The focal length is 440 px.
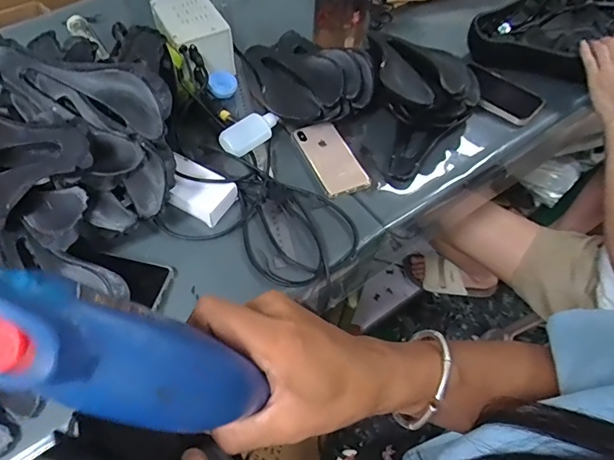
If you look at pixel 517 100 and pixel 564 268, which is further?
pixel 564 268

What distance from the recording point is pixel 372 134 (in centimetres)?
72.0

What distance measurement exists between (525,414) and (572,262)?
0.710 metres

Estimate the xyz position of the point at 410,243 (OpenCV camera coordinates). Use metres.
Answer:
(0.315, 0.043, 1.383)

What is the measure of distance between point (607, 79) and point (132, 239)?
2.441 feet

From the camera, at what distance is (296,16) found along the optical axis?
1.272 meters

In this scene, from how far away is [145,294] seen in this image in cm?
68.5

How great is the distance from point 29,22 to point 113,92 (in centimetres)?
58.5

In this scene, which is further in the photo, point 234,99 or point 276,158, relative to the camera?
point 234,99

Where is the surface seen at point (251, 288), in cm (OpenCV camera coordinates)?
(-7.3, 7.7, 56.5)

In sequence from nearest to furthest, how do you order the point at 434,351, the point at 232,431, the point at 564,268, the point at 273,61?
the point at 232,431 → the point at 434,351 → the point at 273,61 → the point at 564,268

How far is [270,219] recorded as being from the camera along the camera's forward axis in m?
0.620

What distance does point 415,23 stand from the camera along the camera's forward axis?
940 millimetres

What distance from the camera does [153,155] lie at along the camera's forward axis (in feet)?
1.795

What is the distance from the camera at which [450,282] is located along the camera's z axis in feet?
4.230

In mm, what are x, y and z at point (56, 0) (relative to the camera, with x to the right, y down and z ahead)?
(-1119, -1027, 1907)

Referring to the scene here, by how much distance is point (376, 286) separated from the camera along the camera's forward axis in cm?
132.7

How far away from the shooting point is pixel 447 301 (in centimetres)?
146.0

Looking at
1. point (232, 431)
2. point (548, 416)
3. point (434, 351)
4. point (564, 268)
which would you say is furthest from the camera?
point (564, 268)

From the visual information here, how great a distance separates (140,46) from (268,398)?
55.9 centimetres

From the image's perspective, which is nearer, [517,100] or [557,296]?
[517,100]

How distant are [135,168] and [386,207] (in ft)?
1.163

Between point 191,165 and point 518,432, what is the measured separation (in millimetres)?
518
